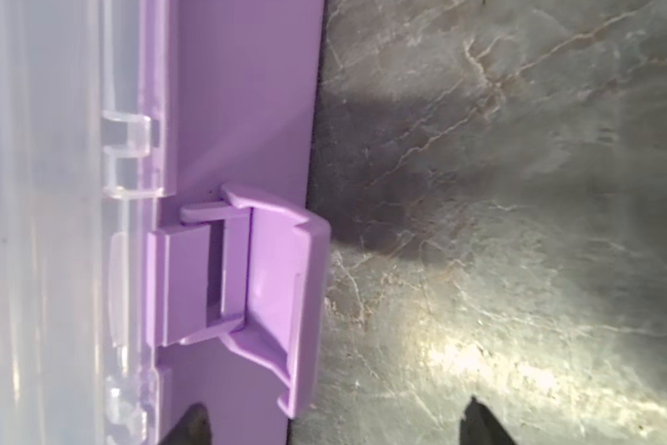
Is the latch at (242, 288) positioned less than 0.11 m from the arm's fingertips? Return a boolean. True
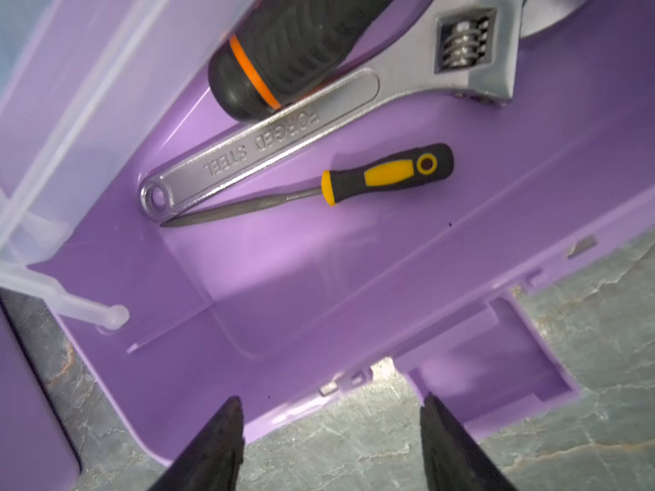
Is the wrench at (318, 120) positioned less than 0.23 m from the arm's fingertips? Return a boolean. True
